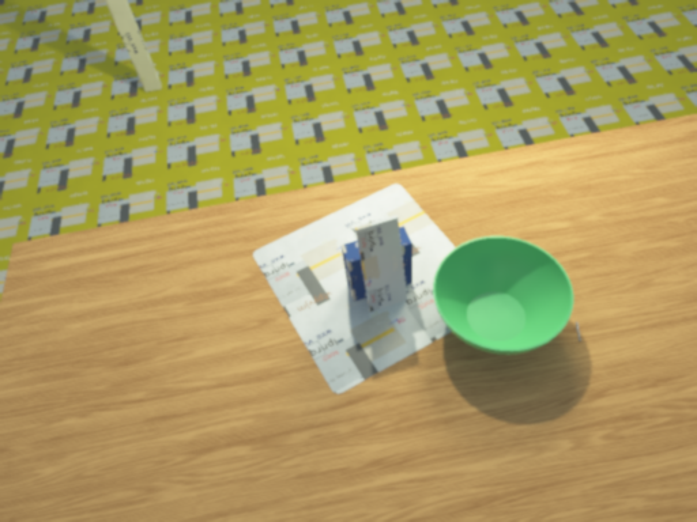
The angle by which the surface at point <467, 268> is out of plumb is 37°.
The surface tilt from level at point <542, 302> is 47°.
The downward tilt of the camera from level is 54°.
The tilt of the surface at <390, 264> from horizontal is 78°.
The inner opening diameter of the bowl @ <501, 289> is 7.3 inches.
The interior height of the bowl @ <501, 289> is 2.8 inches.
